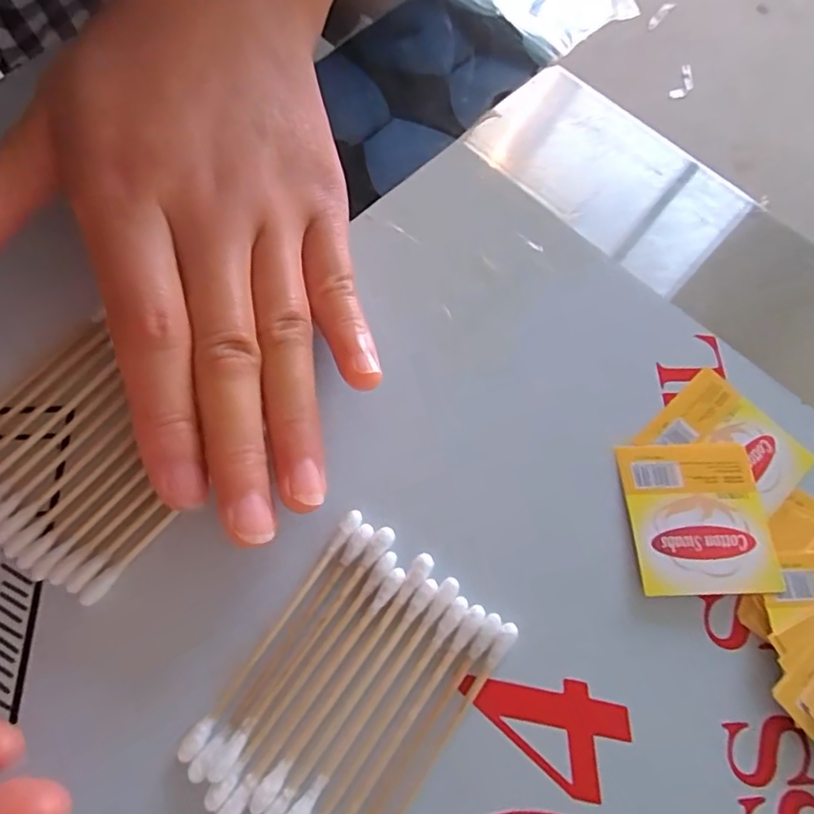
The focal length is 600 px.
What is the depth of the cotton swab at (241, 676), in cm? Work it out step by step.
Edges: (357, 510), (179, 761)
True size ≈ 7.8 cm
Apparent size = √((357 - 179)² + (761 - 510)²) = 308 px
Distance = focal length · true size / apparent size = 600 · 7.8 / 308 = 15.2 cm
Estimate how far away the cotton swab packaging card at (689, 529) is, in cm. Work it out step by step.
Edges: (615, 449), (783, 589)
True size ≈ 6.3 cm
Apparent size = √((783 - 615)² + (589 - 449)²) = 219 px
Distance = focal length · true size / apparent size = 600 · 6.3 / 219 = 17.3 cm
